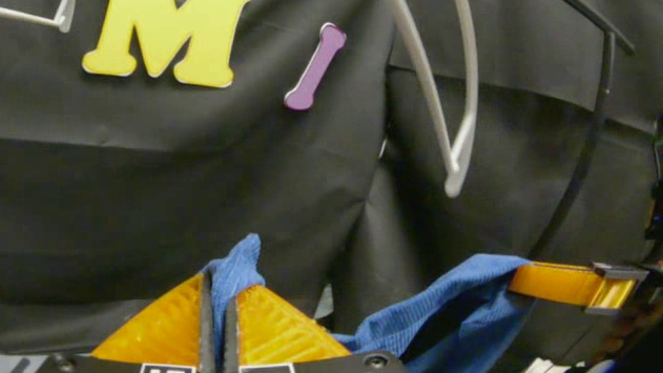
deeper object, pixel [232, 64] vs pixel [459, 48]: Pixel [459, 48]
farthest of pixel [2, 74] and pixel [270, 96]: Pixel [270, 96]
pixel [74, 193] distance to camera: 466mm
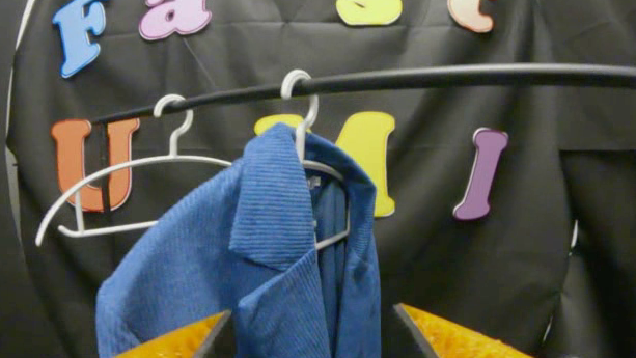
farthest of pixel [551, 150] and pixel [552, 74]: Pixel [551, 150]
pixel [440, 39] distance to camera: 763mm
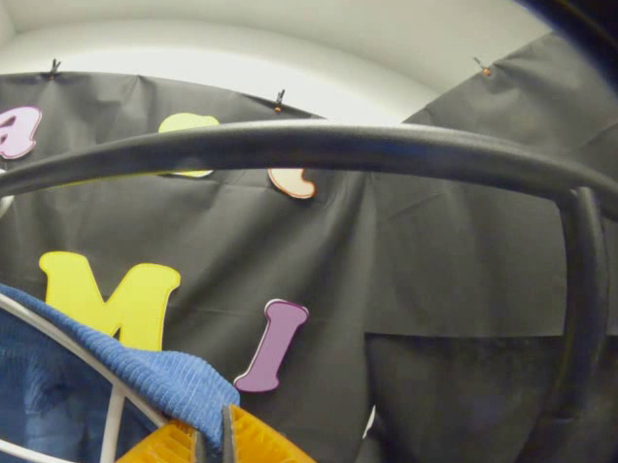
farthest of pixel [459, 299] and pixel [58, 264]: Pixel [459, 299]
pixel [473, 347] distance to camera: 571mm
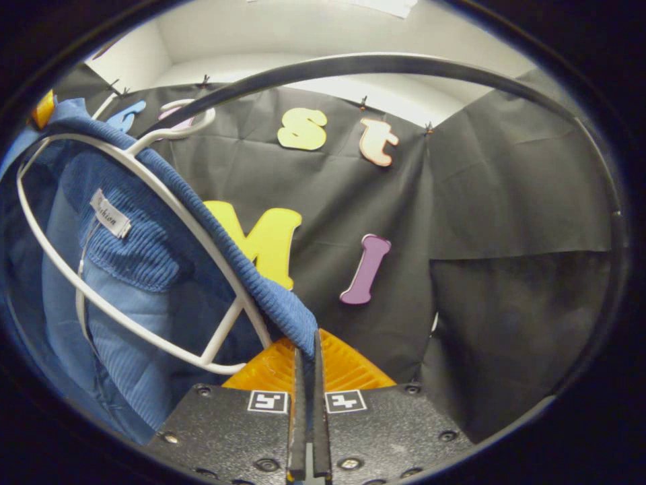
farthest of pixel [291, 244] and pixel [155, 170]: Pixel [291, 244]
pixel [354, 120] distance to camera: 814mm
